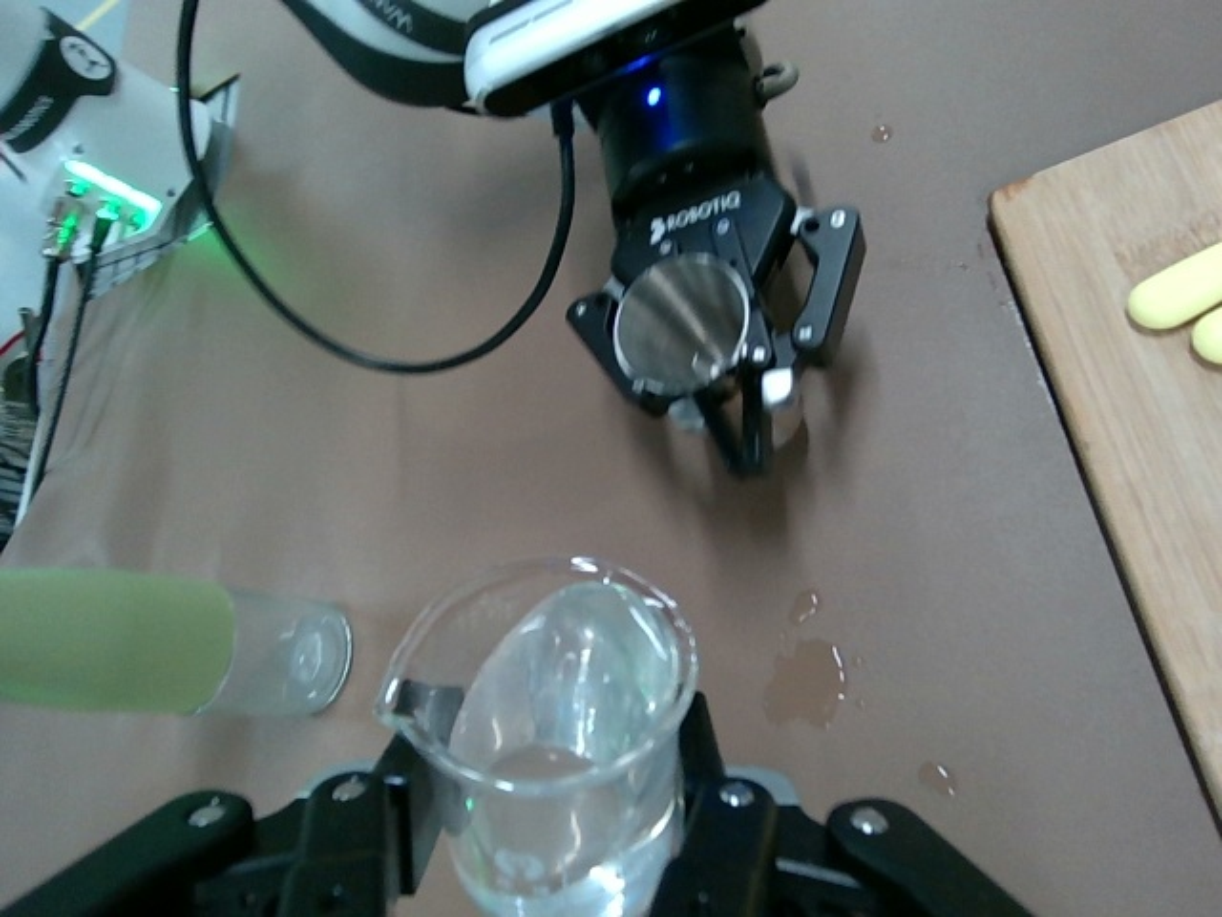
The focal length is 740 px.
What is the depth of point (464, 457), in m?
0.463
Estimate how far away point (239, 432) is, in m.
0.587
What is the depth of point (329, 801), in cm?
11.2
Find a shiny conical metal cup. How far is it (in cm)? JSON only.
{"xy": [680, 319], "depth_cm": 26.5}
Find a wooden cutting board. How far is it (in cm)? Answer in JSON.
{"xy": [1100, 220], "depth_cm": 30.7}
